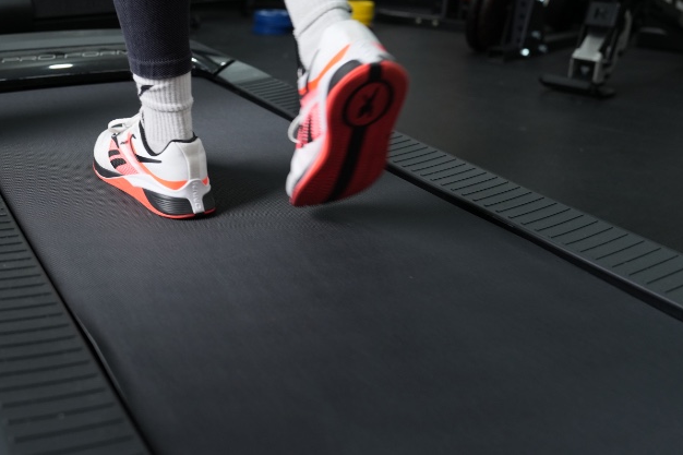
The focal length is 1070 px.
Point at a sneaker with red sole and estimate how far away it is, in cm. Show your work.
Position in the image: (345, 117)
Edge pixels: (321, 202), (367, 30)
Size in the image = √((367 - 321)² + (202 - 30)²) = 178 px
Actual size ≈ 24.2 cm
Depth = focal length × actual size / size in the image = 1070 × 24.2 / 178 = 145.5 cm
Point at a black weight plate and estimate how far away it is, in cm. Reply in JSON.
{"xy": [493, 1], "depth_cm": 408.2}
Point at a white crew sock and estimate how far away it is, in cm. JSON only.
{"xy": [315, 7], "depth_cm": 150.5}
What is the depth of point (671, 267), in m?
1.536
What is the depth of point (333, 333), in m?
1.370
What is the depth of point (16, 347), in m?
1.282
